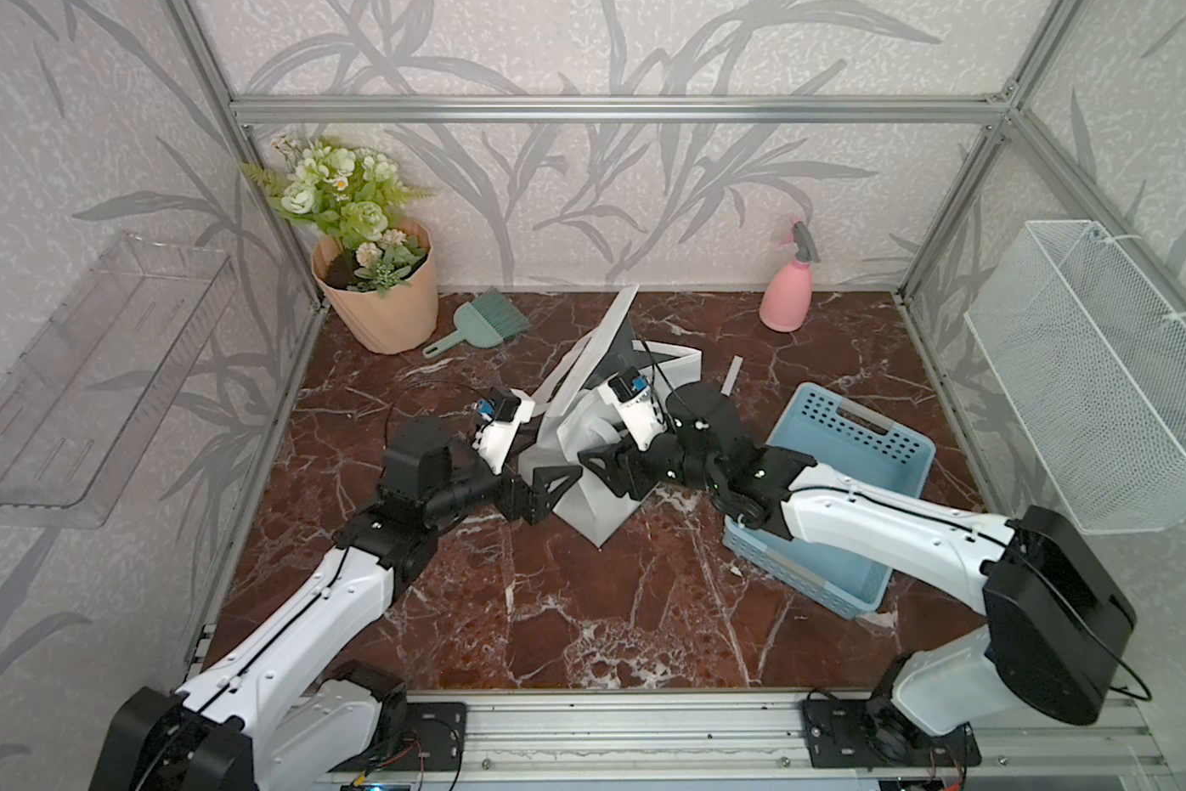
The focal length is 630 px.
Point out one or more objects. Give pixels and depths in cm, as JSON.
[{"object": "artificial green white plant", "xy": [356, 217], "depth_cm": 93.2}, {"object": "beige ribbed flower pot", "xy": [403, 320], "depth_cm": 103.7}, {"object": "white wire mesh basket", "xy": [1139, 433], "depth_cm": 62.2}]
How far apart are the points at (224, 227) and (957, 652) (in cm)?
110.0
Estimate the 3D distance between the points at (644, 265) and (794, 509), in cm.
72.6
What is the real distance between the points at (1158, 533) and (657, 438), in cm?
56.9
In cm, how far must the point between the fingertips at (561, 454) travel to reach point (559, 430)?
4.3
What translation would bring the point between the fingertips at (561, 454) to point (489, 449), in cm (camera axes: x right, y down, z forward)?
-7.9, -2.0, -7.7
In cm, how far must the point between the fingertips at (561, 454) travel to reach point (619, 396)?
12.2
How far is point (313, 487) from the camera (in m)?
0.968
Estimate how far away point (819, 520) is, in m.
0.565
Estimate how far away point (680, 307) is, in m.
1.207
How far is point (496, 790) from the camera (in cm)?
71.8
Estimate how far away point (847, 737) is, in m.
0.744
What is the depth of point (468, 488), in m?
0.686
